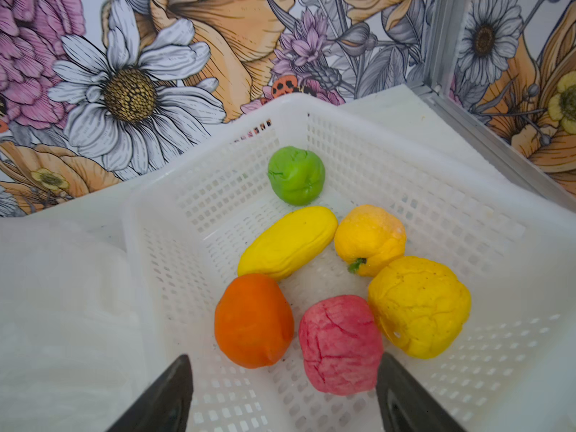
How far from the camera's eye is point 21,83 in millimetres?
414

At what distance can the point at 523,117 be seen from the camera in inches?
14.08

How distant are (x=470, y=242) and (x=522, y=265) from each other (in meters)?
0.03

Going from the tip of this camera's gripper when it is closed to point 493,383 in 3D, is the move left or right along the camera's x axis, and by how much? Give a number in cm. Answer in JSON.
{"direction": "right", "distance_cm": 11.0}

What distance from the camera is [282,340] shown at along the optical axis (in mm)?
197

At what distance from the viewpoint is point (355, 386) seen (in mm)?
157

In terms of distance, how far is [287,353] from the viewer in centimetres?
23.5

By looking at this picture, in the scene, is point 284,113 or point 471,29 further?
point 471,29

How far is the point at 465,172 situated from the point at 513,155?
0.28 meters

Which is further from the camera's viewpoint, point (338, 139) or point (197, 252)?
point (197, 252)

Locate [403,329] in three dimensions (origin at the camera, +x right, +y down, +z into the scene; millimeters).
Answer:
(82, 76, 170)

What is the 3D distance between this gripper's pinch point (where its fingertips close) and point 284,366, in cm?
16.1

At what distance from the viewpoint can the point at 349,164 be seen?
0.28m

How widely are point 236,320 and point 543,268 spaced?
214 mm

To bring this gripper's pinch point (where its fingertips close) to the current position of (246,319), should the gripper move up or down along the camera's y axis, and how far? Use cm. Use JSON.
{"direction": "down", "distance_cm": 2.4}

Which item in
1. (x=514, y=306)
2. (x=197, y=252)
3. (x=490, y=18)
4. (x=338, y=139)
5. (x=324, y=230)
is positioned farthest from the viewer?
(x=490, y=18)

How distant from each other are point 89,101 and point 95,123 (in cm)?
4.1

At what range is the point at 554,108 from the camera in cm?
31.6

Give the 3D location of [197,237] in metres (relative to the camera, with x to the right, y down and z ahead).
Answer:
(-0.132, 0.031, 0.349)

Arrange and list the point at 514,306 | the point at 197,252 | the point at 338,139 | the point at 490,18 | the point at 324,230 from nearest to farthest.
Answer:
the point at 514,306
the point at 324,230
the point at 338,139
the point at 197,252
the point at 490,18

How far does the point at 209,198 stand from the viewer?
337 millimetres

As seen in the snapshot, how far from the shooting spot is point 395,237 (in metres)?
0.22

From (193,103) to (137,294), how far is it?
1.281 ft

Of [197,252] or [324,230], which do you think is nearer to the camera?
[324,230]

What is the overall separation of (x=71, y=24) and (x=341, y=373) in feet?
1.85

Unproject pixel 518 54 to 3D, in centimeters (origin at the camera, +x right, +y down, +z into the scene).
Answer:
(31.3, -20.4, 34.6)

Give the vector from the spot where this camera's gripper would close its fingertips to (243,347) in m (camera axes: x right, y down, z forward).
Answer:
(-0.033, 0.044, 0.097)
